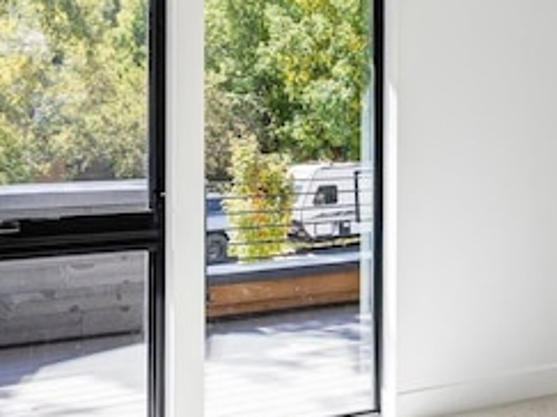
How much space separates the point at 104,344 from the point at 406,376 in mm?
1187

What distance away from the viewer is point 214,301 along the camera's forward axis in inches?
160

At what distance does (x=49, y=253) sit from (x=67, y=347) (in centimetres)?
35

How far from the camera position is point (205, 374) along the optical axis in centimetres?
400

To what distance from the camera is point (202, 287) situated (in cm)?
389

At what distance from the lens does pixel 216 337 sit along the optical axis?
410 centimetres

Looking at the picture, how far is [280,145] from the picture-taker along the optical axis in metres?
4.08

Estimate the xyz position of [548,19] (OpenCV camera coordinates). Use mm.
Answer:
(1179, -829, 4413)

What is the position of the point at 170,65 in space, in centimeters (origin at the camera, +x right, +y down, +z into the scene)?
(-37, -51, 380)

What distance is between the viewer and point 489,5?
14.0ft

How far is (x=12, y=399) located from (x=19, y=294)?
1.24ft

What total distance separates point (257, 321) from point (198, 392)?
1.41ft

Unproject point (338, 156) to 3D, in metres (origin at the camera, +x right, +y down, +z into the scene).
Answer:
(0.24, -0.21, 4.20)

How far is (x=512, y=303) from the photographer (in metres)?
4.43

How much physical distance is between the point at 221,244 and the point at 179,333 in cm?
39

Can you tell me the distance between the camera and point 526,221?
444 centimetres

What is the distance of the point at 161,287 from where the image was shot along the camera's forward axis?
390cm

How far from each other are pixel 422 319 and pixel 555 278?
0.71 m
